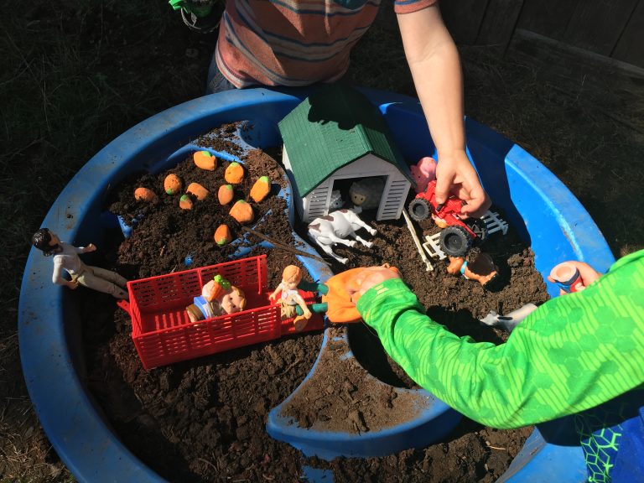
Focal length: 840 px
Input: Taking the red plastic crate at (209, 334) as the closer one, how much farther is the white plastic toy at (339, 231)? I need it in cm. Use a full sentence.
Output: The extra depth of the white plastic toy at (339, 231) over the red plastic crate at (209, 334) is 14.0 centimetres.
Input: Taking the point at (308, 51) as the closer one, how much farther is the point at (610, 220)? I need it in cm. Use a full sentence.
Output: The extra depth of the point at (610, 220) over the point at (308, 51) is 19.6 centimetres.
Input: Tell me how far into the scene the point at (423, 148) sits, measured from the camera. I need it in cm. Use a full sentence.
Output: In this image, the depth of the point at (423, 148) is roughly 117.8 centimetres.
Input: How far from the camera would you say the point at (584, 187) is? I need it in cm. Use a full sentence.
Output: The scene depth at the point at (584, 187) is 128.3 centimetres.
